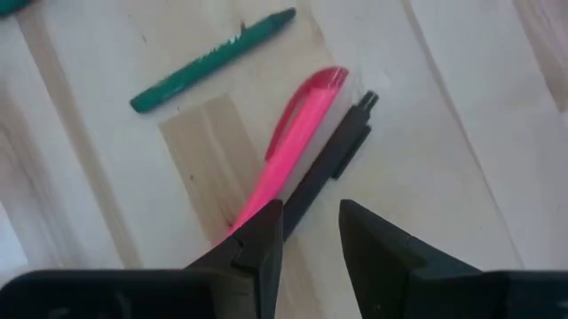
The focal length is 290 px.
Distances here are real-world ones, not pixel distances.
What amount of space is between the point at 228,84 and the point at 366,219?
0.090 meters

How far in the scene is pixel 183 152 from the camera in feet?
0.455

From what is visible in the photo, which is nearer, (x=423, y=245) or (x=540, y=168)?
(x=423, y=245)

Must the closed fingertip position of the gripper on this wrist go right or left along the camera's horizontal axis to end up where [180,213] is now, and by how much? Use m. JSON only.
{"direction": "left", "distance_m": 0.061}

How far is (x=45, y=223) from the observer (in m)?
0.141

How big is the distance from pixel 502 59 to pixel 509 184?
2.32 inches

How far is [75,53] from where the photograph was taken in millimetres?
139

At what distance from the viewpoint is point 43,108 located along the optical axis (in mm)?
140

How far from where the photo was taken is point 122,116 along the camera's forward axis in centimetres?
13.9

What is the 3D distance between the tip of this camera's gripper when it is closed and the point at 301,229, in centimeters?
3.2

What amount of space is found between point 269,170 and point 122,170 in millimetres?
72

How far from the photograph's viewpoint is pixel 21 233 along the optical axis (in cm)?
14.2

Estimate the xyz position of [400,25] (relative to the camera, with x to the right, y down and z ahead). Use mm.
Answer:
(55, -64, 135)

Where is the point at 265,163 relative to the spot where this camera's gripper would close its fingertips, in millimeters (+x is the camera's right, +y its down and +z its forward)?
(-20, -17, 29)

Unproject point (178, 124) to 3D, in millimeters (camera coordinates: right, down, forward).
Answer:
(-51, -18, 139)

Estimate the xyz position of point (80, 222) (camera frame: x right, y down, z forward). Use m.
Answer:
(-0.100, 0.030, 0.141)

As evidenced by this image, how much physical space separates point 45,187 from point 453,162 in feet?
0.649

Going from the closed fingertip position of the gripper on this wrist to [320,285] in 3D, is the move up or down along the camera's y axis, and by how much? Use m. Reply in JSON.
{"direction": "down", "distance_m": 0.041}

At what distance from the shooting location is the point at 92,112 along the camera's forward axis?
140 mm

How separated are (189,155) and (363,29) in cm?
10.2

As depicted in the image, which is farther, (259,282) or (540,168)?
(540,168)

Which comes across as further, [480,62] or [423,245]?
[480,62]

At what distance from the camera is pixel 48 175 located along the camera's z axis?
14.1cm

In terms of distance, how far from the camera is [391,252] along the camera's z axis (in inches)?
2.62

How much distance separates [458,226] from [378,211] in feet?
0.126
